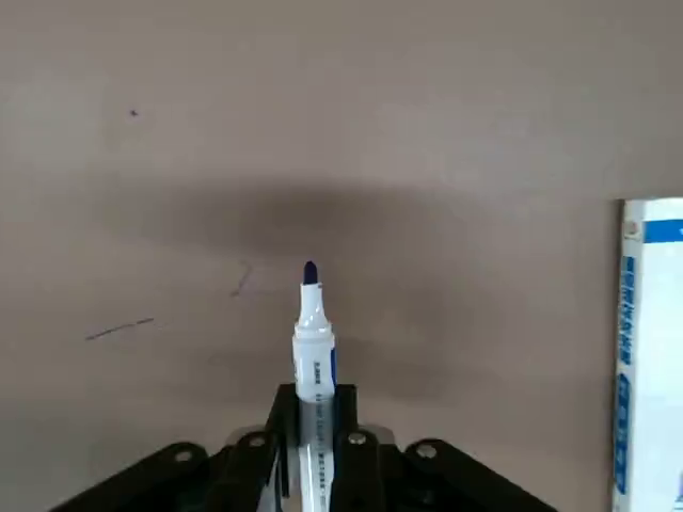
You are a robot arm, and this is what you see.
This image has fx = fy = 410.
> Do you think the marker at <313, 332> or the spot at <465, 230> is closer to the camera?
That's the marker at <313, 332>.
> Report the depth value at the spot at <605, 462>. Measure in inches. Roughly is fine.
About 8 in from the camera.
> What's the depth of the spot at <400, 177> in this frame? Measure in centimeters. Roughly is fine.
19 cm, roughly.
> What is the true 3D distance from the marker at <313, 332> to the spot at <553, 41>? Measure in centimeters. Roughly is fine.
That's roughly 16 cm.
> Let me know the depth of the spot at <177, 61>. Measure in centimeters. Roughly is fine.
Maybe 20 cm.
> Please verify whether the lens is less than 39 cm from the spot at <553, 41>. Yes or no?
yes
